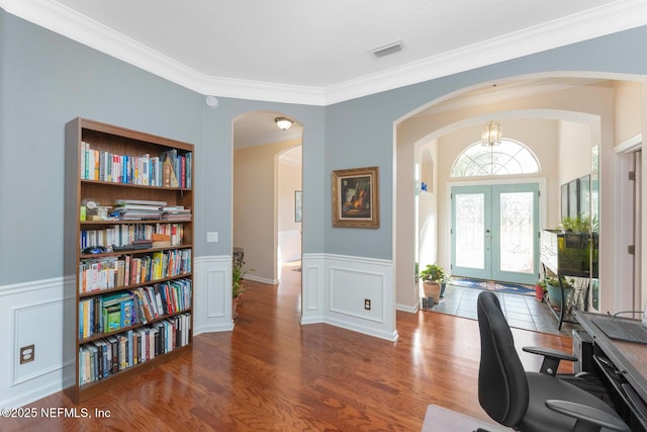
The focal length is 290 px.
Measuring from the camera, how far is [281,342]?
308 cm

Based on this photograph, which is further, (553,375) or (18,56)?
(18,56)

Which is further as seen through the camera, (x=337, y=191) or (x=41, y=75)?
(x=337, y=191)

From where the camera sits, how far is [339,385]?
2318 millimetres

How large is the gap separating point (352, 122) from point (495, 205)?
14.0 feet

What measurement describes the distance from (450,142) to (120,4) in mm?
6167

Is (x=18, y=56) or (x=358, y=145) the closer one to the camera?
(x=18, y=56)

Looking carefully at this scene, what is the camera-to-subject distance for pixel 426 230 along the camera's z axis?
549 centimetres

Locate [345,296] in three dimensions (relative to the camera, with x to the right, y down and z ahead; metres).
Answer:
(0.26, 0.98, 3.53)

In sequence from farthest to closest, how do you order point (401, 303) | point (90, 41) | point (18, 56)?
1. point (401, 303)
2. point (90, 41)
3. point (18, 56)

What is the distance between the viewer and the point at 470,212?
6.33m

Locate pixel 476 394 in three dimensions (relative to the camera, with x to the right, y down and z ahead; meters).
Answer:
(1.17, 1.36, 2.21)

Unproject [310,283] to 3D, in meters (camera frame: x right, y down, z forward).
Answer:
(-0.16, 0.85, 3.64)

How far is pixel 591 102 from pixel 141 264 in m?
4.85

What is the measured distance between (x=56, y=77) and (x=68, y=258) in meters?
1.37

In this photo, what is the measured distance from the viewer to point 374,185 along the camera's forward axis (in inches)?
130

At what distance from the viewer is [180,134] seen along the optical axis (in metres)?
3.07

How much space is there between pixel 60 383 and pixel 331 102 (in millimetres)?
3705

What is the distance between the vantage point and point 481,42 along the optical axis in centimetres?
259

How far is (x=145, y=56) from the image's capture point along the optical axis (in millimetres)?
2717

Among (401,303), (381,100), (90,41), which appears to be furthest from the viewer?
(401,303)

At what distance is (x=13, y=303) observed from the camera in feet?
6.62

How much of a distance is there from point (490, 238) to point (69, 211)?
22.2ft
